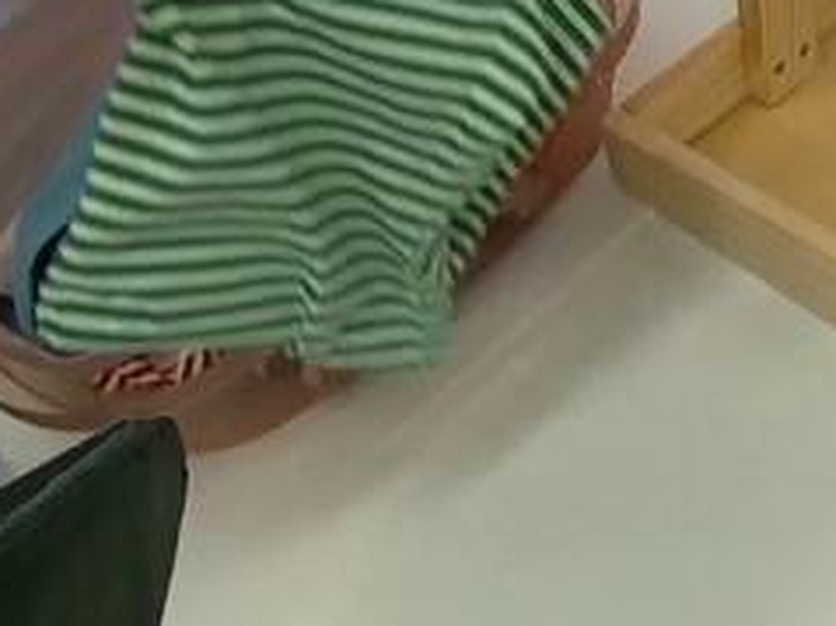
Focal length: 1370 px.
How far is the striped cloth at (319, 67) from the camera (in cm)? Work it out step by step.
Actual span ≈ 15.6 cm
Endpoints: (136, 10), (544, 137)
Span in the image = √((544 - 136)² + (137 - 10)²) = 427 px
Depth = focal length · actual span / span in the image = 1370 · 15.6 / 427 = 50.1 cm
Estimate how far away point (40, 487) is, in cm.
11.9
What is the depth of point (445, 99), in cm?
51.1
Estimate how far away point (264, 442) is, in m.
0.724
